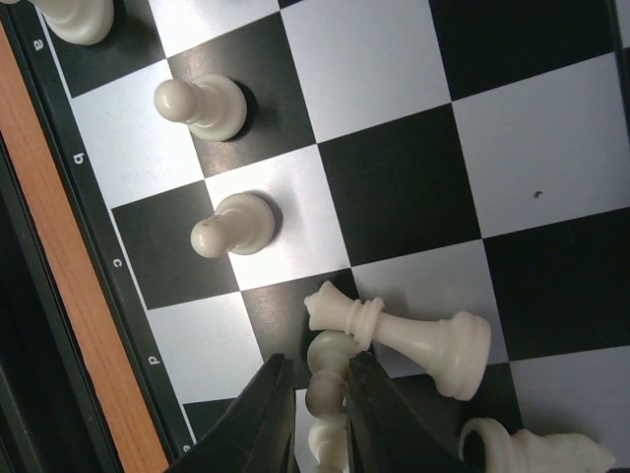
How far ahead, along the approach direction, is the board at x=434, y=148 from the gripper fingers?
16mm
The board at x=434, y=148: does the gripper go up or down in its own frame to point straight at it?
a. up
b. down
a.
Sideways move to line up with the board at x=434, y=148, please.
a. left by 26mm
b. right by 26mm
b.
